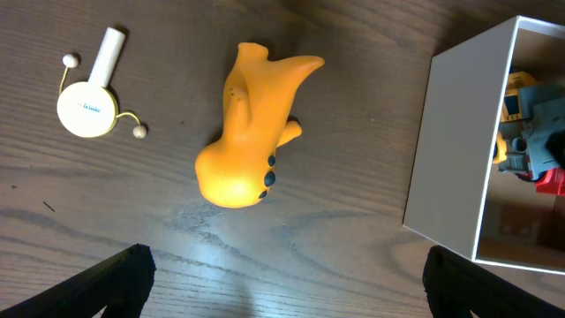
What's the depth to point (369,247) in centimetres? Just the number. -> 31.1
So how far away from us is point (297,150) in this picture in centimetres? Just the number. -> 29.6
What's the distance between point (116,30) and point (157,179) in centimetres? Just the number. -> 14.1
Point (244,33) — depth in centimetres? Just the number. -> 28.4
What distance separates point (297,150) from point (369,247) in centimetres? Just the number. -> 13.2
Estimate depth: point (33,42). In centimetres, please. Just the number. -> 26.0
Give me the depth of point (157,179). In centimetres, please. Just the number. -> 28.0
